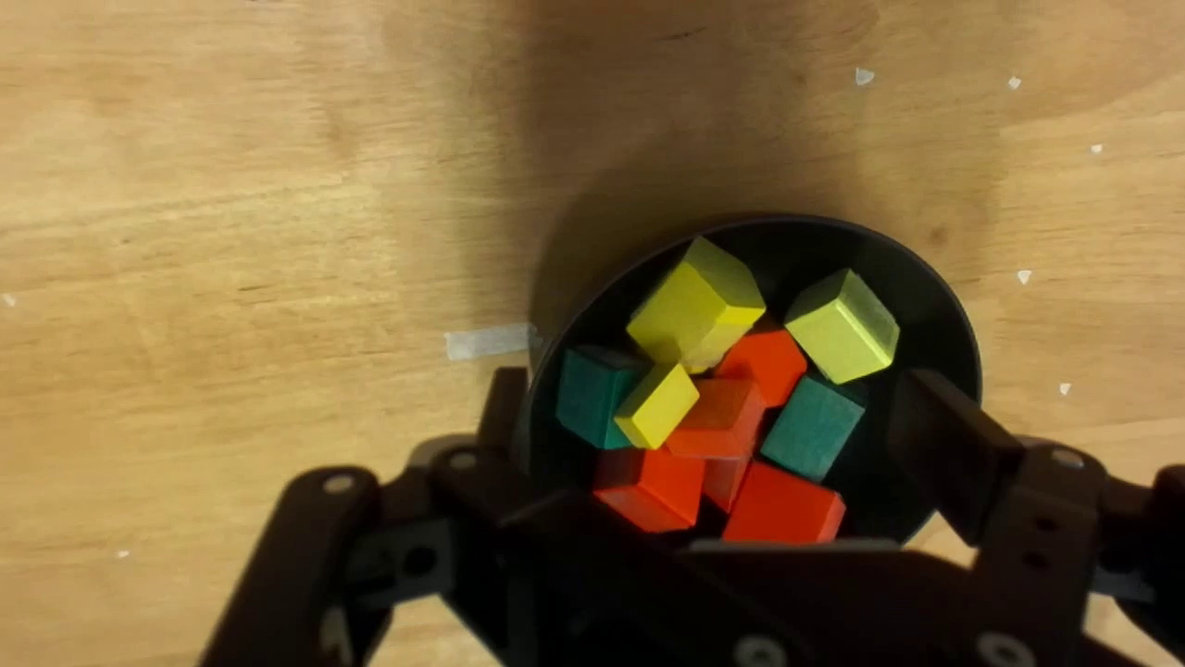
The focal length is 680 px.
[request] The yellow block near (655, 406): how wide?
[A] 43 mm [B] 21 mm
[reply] [B] 21 mm
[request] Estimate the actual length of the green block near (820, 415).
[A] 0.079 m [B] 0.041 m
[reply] [B] 0.041 m
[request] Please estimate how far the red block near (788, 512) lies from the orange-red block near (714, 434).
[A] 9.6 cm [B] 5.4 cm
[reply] [B] 5.4 cm
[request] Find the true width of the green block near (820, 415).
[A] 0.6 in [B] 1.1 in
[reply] [B] 1.1 in
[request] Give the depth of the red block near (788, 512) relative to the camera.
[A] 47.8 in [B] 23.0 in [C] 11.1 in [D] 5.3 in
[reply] [C] 11.1 in
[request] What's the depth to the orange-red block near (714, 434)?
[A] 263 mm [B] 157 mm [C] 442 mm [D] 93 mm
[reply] [A] 263 mm
